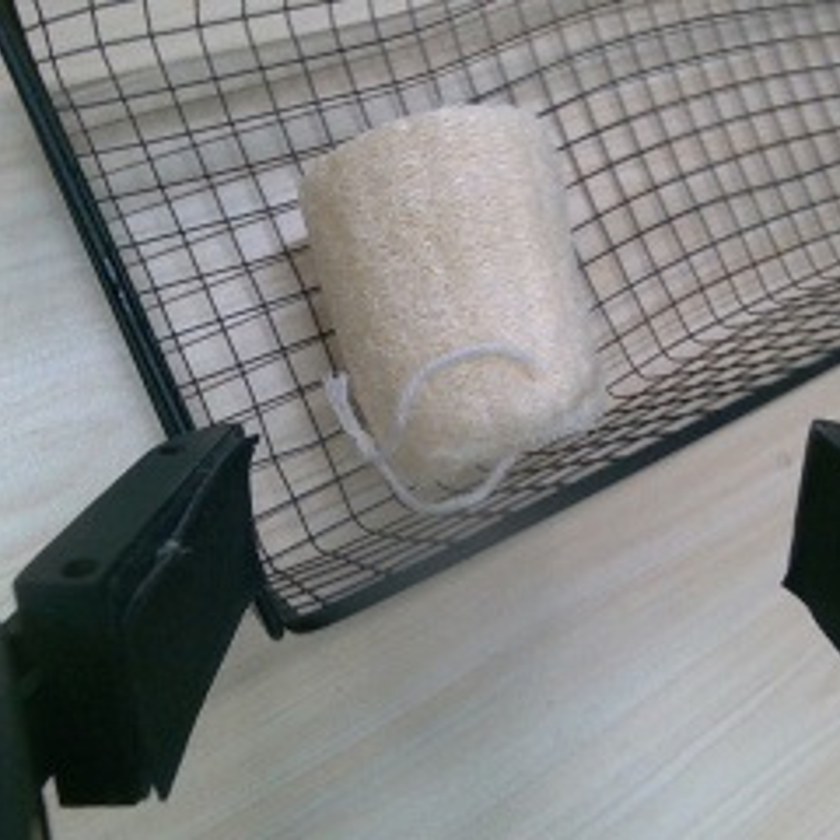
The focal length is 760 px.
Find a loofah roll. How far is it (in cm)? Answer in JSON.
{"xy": [449, 306], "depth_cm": 16.4}
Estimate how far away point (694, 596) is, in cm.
25.2
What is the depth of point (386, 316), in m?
0.17
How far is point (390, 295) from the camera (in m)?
0.17
